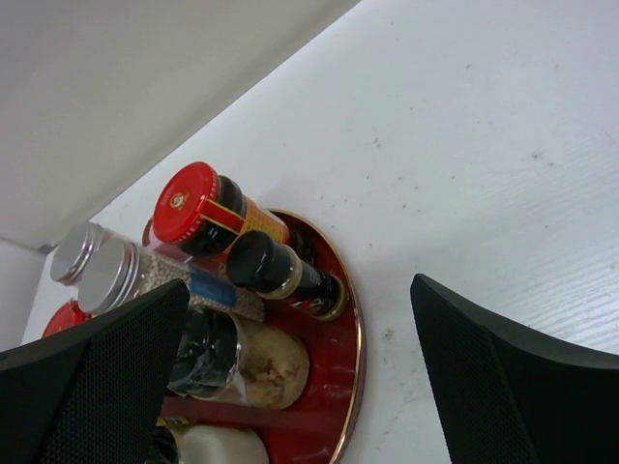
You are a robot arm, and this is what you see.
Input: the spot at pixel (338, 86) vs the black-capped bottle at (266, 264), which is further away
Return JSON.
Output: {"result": "spot at pixel (338, 86)"}
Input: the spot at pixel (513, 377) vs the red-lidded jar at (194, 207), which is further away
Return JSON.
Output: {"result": "red-lidded jar at (194, 207)"}
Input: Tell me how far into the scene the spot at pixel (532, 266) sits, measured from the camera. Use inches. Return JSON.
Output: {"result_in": 9.9}
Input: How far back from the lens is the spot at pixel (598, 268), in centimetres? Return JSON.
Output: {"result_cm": 22.8}
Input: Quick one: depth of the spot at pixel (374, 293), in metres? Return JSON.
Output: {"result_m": 0.312}
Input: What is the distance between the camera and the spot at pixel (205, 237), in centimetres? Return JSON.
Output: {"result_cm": 27.0}
